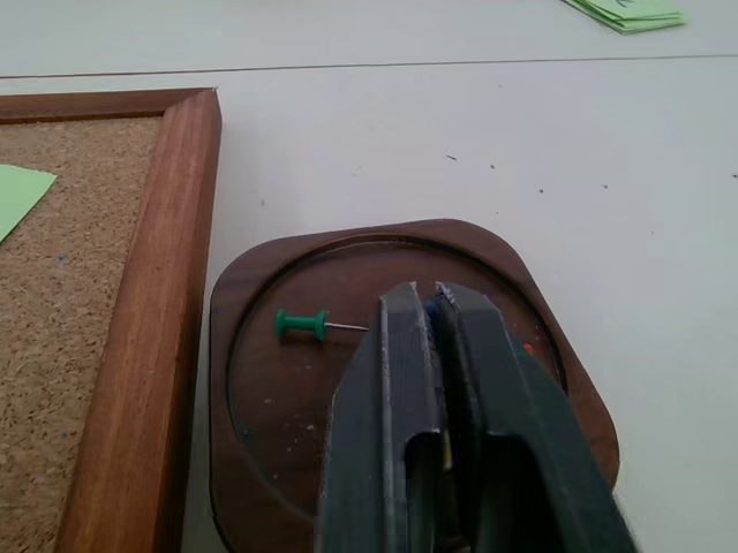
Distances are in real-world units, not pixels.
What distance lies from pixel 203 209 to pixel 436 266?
7.6cm

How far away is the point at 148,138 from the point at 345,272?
97 mm

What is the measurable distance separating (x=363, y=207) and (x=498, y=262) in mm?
54

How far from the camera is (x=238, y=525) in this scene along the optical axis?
0.291 ft

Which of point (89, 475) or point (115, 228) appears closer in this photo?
point (89, 475)

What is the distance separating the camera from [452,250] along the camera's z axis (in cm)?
14.1

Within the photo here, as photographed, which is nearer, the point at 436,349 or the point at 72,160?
the point at 436,349

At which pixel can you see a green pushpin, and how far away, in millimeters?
[302,324], 118 millimeters

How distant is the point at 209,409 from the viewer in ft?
0.347

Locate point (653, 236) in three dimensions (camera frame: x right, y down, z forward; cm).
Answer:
(10.7, -1.4, 16.7)

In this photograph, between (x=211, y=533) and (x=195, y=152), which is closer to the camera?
(x=211, y=533)

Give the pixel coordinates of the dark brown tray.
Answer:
[248, 302]

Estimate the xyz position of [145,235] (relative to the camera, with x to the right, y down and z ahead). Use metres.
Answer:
(-0.064, -0.012, 0.133)

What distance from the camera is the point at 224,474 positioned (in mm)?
94

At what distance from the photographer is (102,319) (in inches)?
4.58

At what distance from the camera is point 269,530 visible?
0.290 feet

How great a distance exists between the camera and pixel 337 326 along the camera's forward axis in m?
0.120

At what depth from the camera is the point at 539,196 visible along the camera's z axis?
0.586ft

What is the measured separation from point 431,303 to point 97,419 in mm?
76
